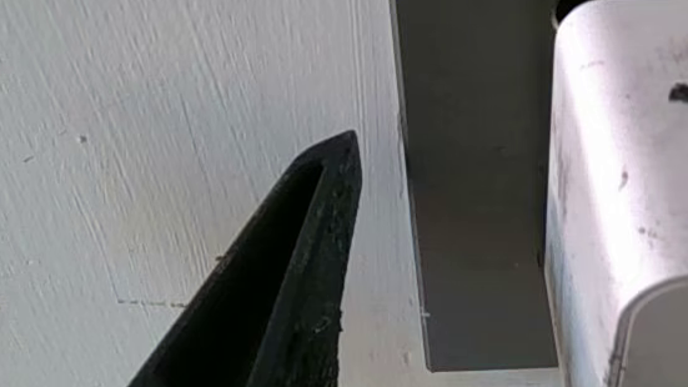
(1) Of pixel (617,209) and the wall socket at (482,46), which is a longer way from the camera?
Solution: wall socket at (482,46)
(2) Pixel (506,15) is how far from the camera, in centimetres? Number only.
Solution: 11.9
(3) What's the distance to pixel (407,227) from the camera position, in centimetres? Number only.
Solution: 14.7
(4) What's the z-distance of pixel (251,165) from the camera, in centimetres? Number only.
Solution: 14.7
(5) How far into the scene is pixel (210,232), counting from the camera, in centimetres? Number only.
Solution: 15.5
